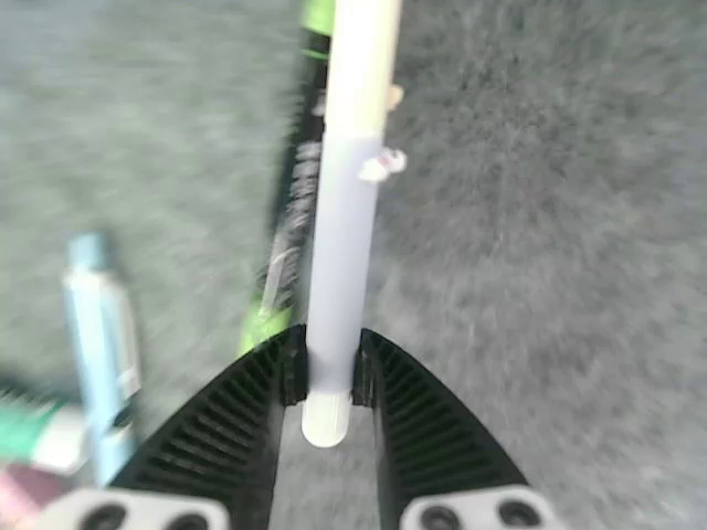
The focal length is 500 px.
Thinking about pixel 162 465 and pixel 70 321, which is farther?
pixel 70 321

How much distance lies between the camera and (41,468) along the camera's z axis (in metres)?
0.193

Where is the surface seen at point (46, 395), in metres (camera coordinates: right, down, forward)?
(-0.113, 0.047, 0.179)

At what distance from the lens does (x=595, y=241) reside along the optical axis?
0.475ft

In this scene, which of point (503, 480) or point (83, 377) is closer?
point (503, 480)

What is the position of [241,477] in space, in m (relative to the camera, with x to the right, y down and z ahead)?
(-0.021, 0.036, 0.084)

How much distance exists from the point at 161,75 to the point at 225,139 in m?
0.022

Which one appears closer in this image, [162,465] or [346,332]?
[162,465]

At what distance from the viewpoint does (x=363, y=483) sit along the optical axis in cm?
18.9

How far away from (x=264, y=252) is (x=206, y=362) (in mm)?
48

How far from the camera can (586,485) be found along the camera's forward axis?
0.607 ft

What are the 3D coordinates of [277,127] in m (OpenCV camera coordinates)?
(-0.023, -0.037, 0.134)

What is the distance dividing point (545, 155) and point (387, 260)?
5.3 cm

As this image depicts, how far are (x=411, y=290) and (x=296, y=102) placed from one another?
0.064 m

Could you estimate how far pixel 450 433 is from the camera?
0.312ft

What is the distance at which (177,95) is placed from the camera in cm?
13.1

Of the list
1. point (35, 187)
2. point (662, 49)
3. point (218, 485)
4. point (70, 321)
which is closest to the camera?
point (218, 485)

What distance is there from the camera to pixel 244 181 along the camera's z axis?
14.1cm

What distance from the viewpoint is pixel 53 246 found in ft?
0.500

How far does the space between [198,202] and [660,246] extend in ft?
0.440

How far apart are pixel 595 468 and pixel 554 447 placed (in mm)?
19

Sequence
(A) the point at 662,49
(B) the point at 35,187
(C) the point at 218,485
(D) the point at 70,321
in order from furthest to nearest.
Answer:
1. (D) the point at 70,321
2. (B) the point at 35,187
3. (A) the point at 662,49
4. (C) the point at 218,485

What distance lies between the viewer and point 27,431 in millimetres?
170
